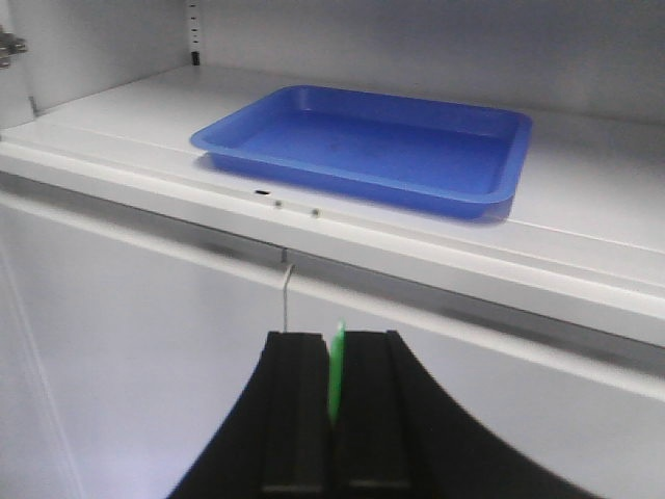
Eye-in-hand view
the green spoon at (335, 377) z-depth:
95mm
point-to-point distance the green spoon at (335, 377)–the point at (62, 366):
735mm
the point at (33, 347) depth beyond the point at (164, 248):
182mm
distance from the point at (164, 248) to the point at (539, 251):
363mm
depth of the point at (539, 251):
410mm
